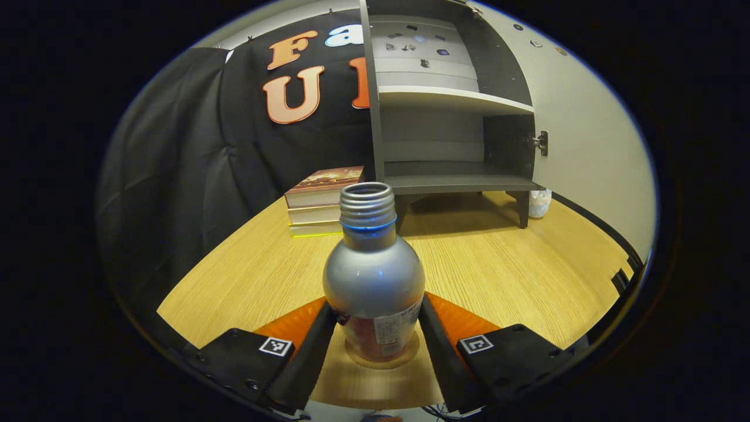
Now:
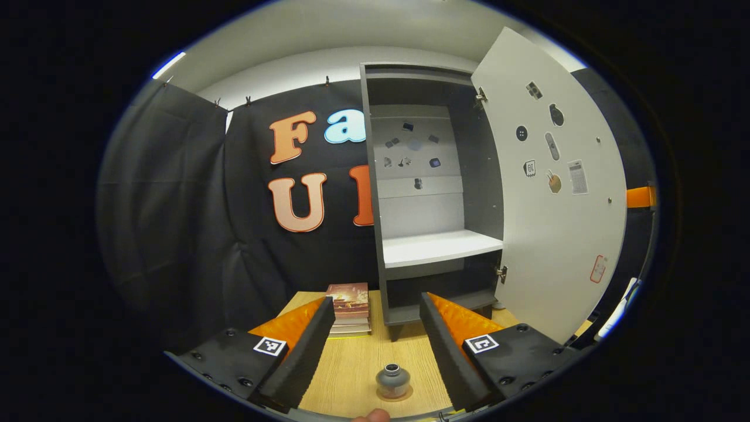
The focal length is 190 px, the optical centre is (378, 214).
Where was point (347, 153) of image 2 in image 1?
[348, 51]
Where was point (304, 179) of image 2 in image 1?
[301, 73]
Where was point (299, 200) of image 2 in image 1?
[294, 92]
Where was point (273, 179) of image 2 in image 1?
[268, 81]
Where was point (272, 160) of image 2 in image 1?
[268, 67]
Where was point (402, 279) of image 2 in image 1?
[405, 161]
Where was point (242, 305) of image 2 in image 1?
[223, 217]
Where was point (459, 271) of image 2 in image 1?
[476, 162]
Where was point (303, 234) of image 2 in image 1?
[295, 125]
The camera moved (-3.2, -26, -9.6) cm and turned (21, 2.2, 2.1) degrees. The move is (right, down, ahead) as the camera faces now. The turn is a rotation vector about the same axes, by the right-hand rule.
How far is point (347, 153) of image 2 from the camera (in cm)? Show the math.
In image 1: (348, 51)
Lens distortion: too large to triangulate
Depth ~ 86.8 cm
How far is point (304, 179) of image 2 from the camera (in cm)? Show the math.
In image 1: (301, 73)
Lens distortion: too large to triangulate
Depth ~ 85.5 cm
